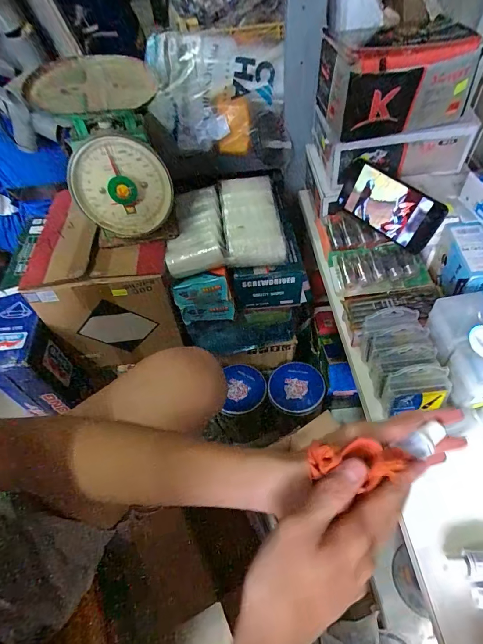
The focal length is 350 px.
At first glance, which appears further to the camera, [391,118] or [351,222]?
[351,222]

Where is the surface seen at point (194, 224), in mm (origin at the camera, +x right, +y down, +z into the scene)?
(-76, -160, 611)

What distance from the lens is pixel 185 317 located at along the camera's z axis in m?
0.610

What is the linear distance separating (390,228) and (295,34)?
371 mm

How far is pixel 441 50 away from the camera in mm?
476

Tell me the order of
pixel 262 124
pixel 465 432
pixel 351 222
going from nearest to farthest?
pixel 465 432 → pixel 351 222 → pixel 262 124

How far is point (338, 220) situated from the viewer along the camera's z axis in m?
0.601

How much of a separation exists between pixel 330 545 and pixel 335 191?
53.9 centimetres

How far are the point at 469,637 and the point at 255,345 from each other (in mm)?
515

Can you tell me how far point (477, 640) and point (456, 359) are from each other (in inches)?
10.76

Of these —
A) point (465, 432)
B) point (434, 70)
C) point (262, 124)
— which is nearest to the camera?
point (465, 432)

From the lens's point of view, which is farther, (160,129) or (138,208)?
(160,129)

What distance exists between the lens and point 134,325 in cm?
61.6

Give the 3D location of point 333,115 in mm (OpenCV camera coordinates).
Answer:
(138, -300, 534)

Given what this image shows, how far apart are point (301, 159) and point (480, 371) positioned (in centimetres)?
53.6

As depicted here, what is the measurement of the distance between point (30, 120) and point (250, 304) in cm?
48.2

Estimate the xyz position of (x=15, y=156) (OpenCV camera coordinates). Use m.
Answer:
(-0.460, -0.332, 0.780)

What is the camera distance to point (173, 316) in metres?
0.609

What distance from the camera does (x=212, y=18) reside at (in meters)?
0.887

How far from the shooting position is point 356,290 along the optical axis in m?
0.510

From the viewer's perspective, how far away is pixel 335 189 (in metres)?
0.591

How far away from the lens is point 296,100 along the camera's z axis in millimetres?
675

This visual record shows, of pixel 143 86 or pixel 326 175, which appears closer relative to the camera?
pixel 143 86
